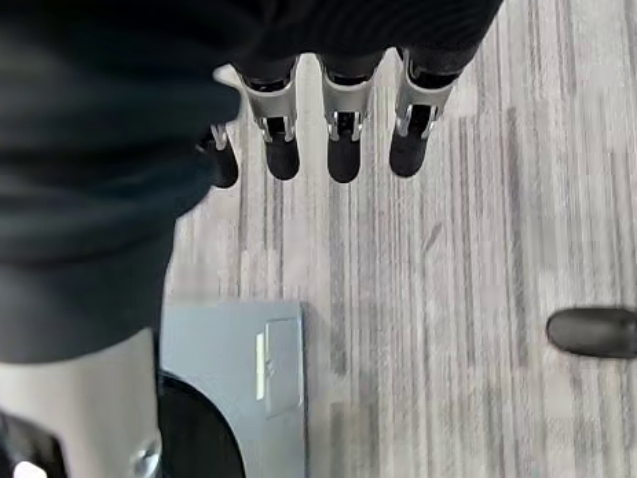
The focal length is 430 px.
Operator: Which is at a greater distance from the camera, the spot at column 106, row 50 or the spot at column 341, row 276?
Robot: the spot at column 341, row 276
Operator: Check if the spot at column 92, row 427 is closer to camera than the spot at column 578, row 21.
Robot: yes
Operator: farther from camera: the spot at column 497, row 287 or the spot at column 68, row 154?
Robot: the spot at column 497, row 287
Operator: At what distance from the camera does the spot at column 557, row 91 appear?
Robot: 59.2 cm
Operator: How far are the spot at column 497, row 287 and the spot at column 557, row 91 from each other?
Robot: 27.5 cm
